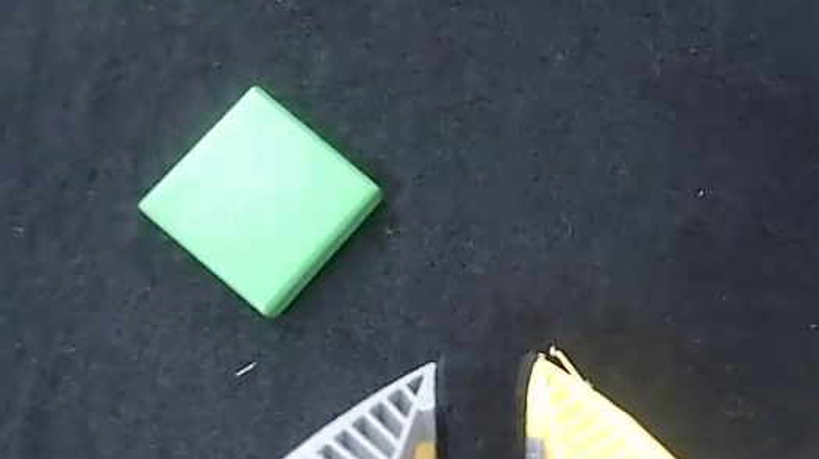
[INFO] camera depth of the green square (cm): 14.0
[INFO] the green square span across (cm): 3.5
